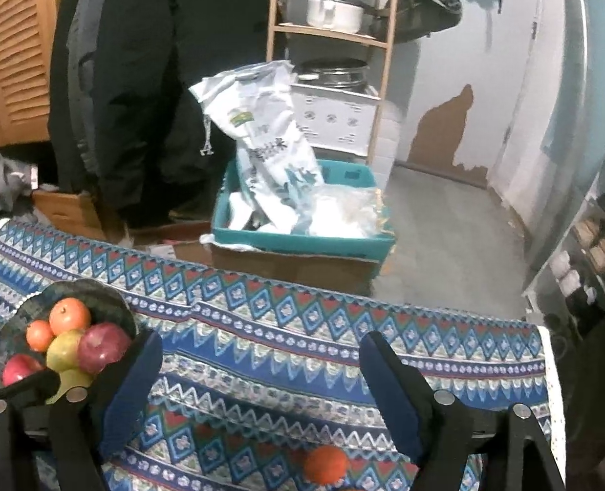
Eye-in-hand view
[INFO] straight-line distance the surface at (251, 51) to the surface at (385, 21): 37 centimetres
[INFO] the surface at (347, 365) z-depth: 37 centimetres
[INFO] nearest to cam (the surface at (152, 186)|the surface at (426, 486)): the surface at (426, 486)
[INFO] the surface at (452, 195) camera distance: 149 centimetres
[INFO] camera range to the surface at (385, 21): 62 centimetres
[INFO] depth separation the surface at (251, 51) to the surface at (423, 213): 71 centimetres
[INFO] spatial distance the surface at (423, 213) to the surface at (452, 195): 34 centimetres
